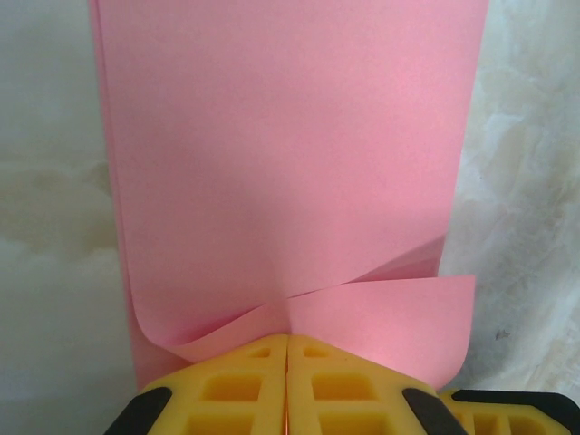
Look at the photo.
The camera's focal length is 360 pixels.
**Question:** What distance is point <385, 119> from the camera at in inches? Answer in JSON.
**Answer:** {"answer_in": 3.5}

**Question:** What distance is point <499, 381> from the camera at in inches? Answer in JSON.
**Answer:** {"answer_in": 7.3}

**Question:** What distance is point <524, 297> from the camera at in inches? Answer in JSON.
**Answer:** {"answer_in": 6.6}

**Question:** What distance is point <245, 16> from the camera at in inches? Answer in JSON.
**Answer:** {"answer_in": 2.5}

